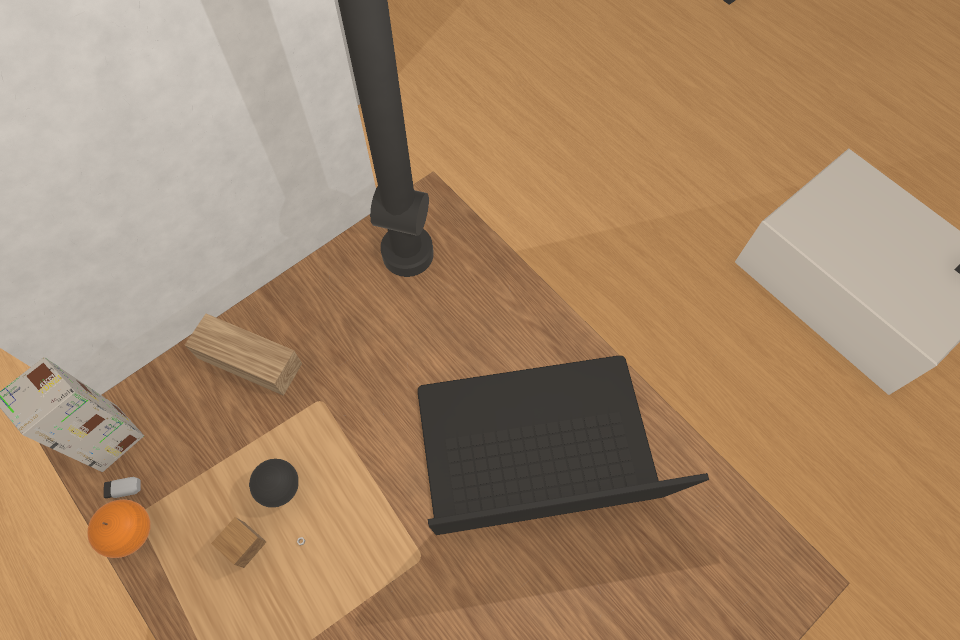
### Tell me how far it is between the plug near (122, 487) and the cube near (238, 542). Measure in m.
0.202

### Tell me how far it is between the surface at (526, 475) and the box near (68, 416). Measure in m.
0.607

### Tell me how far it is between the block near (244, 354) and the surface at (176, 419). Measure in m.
0.145

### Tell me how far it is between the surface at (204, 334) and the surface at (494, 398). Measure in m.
0.448

